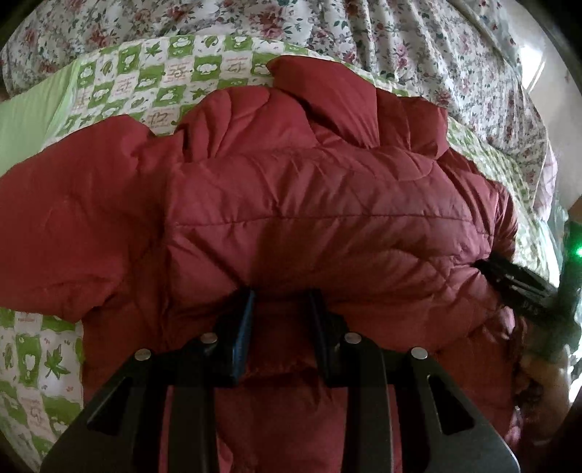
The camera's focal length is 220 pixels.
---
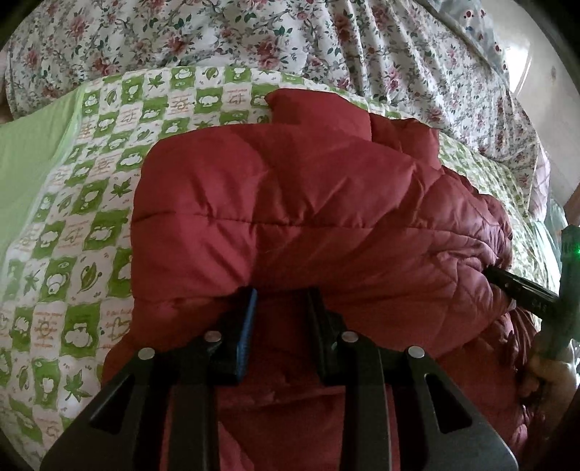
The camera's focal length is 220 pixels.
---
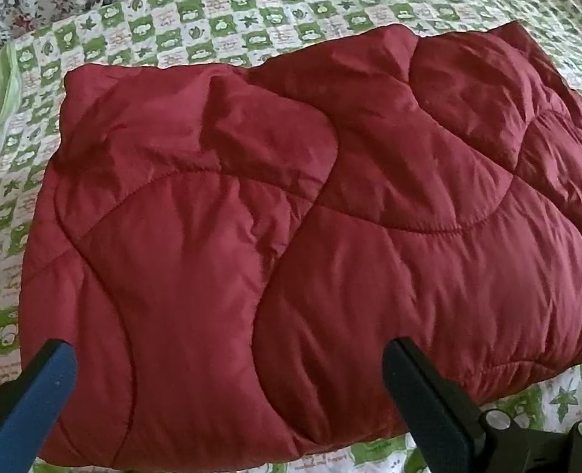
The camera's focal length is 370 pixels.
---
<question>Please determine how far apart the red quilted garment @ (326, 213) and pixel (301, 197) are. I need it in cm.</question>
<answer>1.7 centimeters</answer>
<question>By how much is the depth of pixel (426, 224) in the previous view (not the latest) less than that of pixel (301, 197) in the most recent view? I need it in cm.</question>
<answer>8.0 centimeters</answer>
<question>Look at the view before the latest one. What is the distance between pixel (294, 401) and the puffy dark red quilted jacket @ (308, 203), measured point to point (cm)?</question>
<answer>10.0 centimeters</answer>
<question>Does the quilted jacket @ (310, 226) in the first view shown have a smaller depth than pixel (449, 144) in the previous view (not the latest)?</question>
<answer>yes</answer>
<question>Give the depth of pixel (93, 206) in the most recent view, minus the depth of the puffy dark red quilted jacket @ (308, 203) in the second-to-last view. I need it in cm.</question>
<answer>9.3 centimeters</answer>
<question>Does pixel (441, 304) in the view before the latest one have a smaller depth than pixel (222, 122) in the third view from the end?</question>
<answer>yes</answer>
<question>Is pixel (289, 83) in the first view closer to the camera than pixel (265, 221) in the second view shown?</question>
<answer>no</answer>
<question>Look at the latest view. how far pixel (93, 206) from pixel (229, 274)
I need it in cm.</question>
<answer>9.8 centimeters</answer>
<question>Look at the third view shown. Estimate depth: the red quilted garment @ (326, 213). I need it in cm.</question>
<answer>19.0 centimeters</answer>
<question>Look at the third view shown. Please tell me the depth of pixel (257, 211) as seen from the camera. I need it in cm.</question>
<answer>19.4 centimeters</answer>
